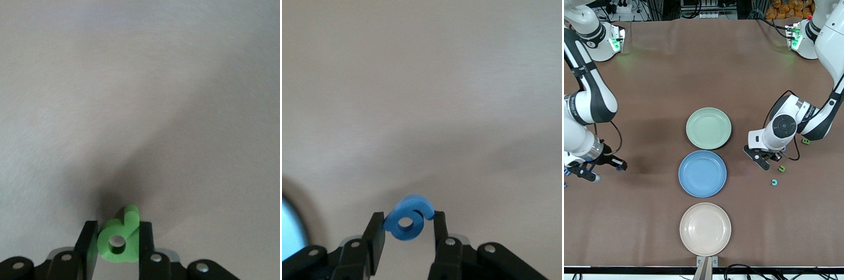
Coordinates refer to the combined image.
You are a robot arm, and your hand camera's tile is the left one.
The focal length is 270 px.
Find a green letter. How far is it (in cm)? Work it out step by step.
Position in the image: (119, 234)
Opposite edges: (98, 233), (139, 233)
Span in pixels = 139 - 98 = 41 px
Real span ≈ 2.3 cm
Distance = focal length × real span / span in pixels = 270 × 2.3 / 41 = 15.1 cm
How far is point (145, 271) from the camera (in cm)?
10.7
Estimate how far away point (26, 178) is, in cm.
15.5
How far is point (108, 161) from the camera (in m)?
0.154
